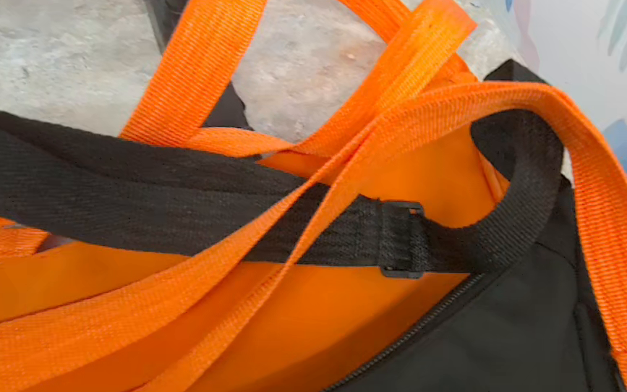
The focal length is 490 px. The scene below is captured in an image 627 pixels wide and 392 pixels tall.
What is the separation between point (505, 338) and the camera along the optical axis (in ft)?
0.552

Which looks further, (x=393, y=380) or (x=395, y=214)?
(x=395, y=214)

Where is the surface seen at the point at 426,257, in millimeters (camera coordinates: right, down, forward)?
(45, 23, 187)

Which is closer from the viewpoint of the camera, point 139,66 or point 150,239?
point 150,239

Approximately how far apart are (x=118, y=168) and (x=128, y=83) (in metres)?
0.136

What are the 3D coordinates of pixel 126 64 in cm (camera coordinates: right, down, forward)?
(-10.2, -6.8, 31.4)

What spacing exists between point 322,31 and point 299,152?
170 millimetres

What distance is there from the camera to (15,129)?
17.3 cm

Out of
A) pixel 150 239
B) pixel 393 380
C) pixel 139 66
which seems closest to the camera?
pixel 393 380

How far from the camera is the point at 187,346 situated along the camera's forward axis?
17.0 cm

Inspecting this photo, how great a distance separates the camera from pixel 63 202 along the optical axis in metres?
0.173

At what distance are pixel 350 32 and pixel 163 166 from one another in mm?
210

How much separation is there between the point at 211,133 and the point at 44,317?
0.276 feet

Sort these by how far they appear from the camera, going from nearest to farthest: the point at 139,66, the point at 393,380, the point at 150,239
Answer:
the point at 393,380 → the point at 150,239 → the point at 139,66

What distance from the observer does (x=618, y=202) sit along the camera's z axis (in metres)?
0.160

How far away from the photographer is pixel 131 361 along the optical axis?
167 mm

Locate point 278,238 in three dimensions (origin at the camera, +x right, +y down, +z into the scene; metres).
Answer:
(-0.011, 0.015, 0.176)

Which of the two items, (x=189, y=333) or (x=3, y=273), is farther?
(x=3, y=273)

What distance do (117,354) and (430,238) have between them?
114 millimetres

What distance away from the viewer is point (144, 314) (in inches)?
6.56

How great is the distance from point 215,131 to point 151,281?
0.220 feet

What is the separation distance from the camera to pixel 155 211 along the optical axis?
0.183 metres

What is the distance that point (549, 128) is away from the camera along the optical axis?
16.7 cm
